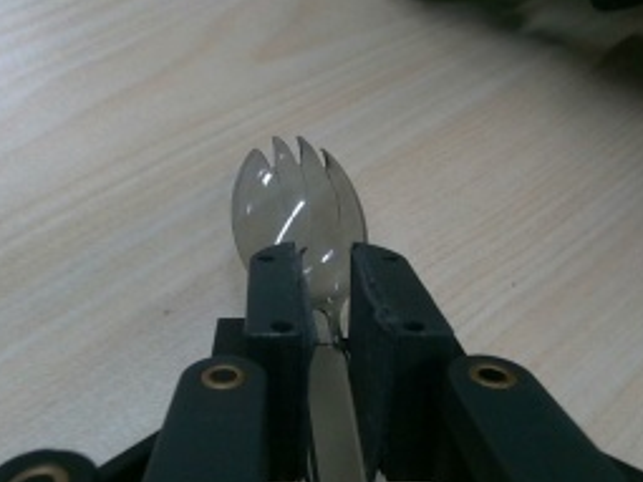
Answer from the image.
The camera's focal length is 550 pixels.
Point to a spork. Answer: (301, 208)
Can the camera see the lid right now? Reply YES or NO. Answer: NO
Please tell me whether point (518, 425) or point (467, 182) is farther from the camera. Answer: point (467, 182)
